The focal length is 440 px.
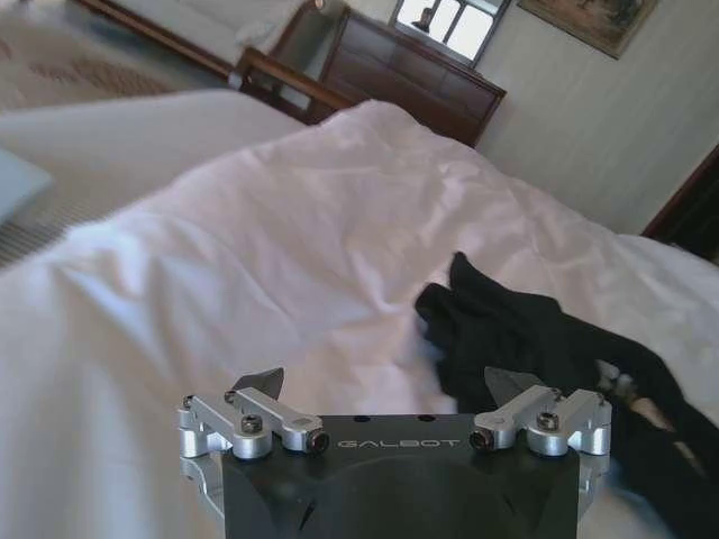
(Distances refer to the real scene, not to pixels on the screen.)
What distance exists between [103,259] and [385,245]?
1.058ft

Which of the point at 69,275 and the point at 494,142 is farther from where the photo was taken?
the point at 494,142

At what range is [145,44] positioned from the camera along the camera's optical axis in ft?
10.314

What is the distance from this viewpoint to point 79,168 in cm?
69.7

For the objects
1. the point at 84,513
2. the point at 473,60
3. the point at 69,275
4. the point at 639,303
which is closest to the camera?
the point at 84,513

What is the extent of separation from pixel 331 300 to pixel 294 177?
0.627ft

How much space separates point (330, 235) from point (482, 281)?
163 mm

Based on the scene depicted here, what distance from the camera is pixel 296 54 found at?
279.7 centimetres

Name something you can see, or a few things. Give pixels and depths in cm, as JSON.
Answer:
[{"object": "clothes", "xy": [528, 337], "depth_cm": 32.6}]

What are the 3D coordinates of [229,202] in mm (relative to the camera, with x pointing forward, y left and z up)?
(361, 107, 59)

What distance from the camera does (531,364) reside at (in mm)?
323

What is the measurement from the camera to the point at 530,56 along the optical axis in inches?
119.68

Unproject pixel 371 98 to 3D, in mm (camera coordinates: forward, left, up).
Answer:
(2894, -70, 1157)

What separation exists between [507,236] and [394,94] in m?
2.345

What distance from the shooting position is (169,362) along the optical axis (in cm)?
24.3

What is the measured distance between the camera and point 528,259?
71.8 cm

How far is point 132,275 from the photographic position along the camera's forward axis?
0.255m

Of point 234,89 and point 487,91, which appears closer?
point 234,89
